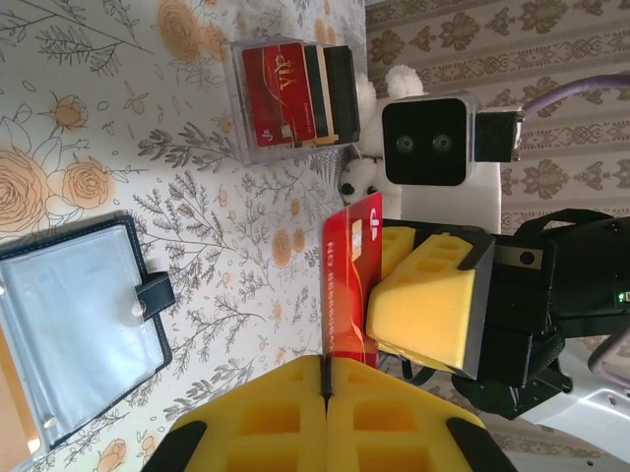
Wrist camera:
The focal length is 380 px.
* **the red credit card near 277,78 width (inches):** 2.1
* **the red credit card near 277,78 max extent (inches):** 3.4
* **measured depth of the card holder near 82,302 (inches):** 7.9
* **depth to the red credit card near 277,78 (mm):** 343
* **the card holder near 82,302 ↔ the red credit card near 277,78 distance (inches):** 9.6
